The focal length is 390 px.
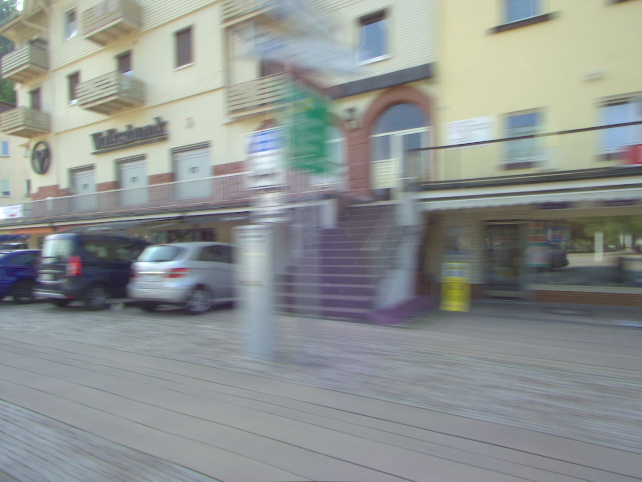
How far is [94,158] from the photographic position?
66.5 feet

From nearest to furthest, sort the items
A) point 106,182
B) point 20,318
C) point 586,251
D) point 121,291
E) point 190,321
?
point 190,321 → point 20,318 → point 121,291 → point 586,251 → point 106,182

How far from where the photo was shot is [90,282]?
29.6ft

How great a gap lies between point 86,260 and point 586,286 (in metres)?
12.3

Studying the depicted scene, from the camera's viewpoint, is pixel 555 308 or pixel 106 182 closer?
pixel 555 308

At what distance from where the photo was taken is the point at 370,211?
10.9m

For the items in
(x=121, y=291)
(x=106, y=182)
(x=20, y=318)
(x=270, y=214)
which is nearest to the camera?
(x=270, y=214)

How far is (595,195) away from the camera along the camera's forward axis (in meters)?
8.07

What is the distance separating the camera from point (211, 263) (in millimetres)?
8861

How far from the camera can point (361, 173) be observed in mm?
13115

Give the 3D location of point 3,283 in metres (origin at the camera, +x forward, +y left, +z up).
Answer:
(9.92, 8.13, -1.05)

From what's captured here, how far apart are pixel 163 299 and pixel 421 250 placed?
777 centimetres

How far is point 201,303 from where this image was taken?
8.51 m

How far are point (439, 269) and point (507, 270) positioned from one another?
196 centimetres

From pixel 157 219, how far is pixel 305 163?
10874 mm

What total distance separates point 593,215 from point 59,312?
13.1m

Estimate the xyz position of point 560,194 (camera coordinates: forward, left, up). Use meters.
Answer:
(8.38, -5.03, 0.94)

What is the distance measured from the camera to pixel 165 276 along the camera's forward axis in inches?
324

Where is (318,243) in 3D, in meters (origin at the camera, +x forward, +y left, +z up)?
(9.84, 0.06, -0.06)

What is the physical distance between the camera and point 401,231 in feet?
27.7

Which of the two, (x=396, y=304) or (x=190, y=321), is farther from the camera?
(x=396, y=304)

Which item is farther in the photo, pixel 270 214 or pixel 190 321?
pixel 190 321

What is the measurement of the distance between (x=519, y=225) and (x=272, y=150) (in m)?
8.63
